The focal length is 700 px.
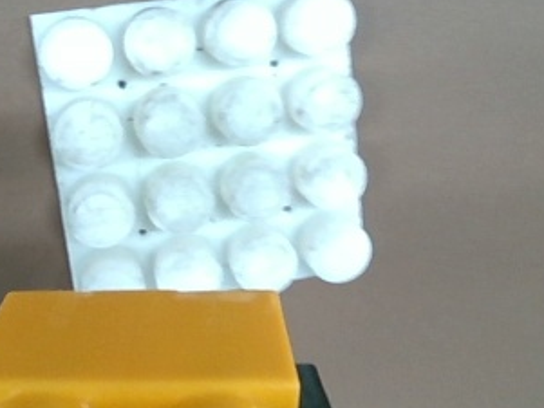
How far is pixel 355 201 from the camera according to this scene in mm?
312

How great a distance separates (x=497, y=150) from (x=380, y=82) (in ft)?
0.217

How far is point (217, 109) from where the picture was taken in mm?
278

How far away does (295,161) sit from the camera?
0.969 feet

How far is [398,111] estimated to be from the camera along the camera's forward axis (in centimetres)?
31.5

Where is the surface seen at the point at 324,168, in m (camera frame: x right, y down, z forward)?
(0.021, -0.015, 0.292)

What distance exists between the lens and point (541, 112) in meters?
0.332

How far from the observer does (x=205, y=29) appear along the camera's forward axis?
27.4 cm

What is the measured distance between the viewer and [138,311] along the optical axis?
5.93 inches

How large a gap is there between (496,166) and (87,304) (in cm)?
23.3

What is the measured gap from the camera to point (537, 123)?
1.094 feet

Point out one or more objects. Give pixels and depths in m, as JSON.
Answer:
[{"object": "yellow block", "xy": [123, 383], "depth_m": 0.127}]

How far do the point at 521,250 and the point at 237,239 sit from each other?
0.464 ft

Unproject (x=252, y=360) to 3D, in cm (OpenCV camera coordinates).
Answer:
(-0.4, 2.9, 13.6)

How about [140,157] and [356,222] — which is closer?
[140,157]

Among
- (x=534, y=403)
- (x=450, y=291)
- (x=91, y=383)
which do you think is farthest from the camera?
(x=534, y=403)

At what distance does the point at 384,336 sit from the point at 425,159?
0.086 meters

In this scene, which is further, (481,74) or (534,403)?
(534,403)
